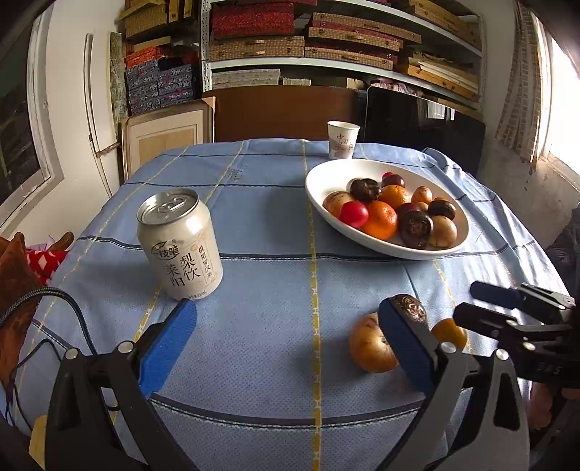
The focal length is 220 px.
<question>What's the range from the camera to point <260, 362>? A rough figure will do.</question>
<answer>around 6 inches</answer>
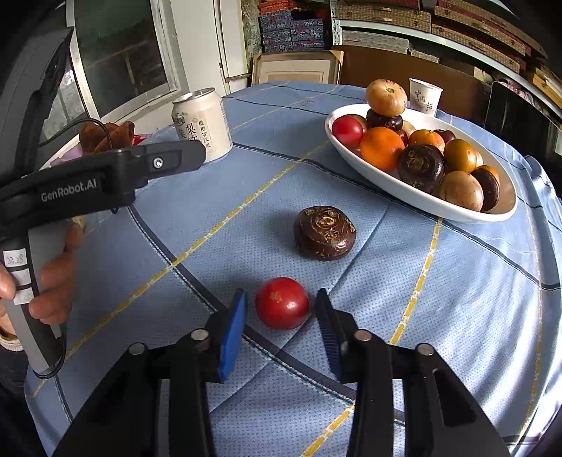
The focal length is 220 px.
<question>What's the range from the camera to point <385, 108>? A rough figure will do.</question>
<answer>around 7 inches</answer>
